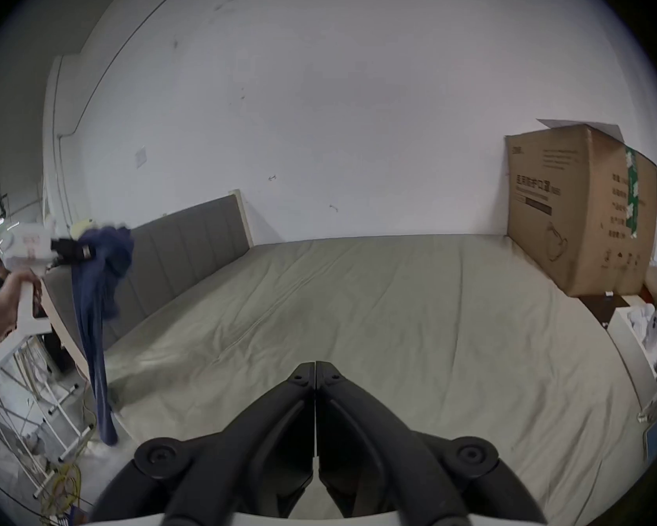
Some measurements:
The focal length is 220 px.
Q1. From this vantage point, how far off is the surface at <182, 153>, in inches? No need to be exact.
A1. ~51 in

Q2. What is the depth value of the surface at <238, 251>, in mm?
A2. ~1264 mm

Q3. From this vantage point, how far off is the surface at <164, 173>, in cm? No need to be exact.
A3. ~142 cm

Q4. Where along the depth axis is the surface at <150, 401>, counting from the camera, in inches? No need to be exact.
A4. ~13 in

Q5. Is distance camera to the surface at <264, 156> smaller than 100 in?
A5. yes

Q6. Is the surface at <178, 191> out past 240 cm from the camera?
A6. no

